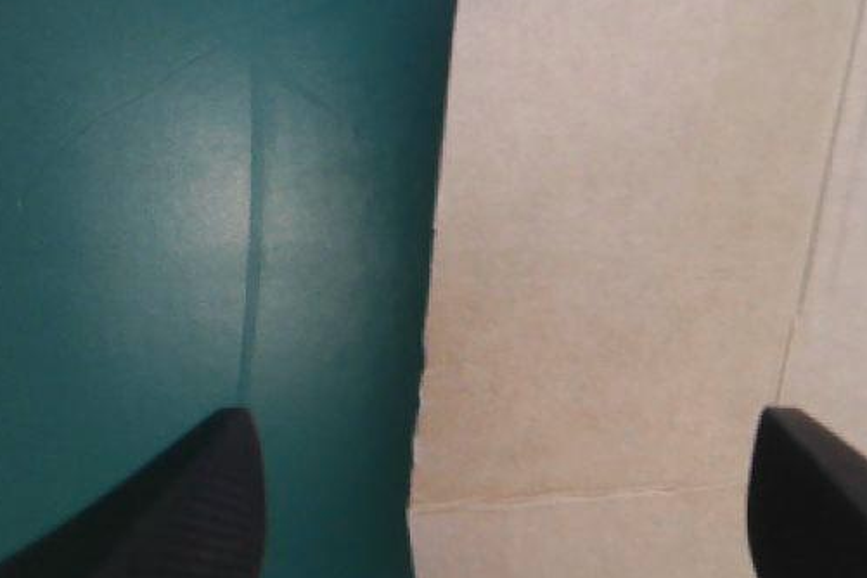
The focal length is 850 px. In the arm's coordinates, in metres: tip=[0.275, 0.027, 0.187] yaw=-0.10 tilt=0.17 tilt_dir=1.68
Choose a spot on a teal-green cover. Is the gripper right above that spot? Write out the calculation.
Teal-green cover: pixel (205, 56)
Where the gripper would land: (525, 313)
Offset right in the image ~ -0.085 m
Offset up in the image ~ 0.062 m
Image right, in the arm's axes = (cos(yaw), sin(yaw)) = (cos(-0.10), sin(-0.10)) = (0.995, -0.100)
Image up, in the arm's axes = (-sin(yaw), cos(yaw)) = (0.100, 0.995)
Move = offset right * image right + offset up * image up = -0.085 * (0.995, -0.100) + 0.062 * (0.100, 0.995) = (-0.078, 0.070) m
Goal = tip + move = (0.275, 0.027) + (-0.078, 0.070) = (0.197, 0.097) m
Distance to move = sqrt((-0.078)**2 + 0.070**2) = 0.105 m
Lined up (within 0.02 m)? 0.105 >= 0.02, so no
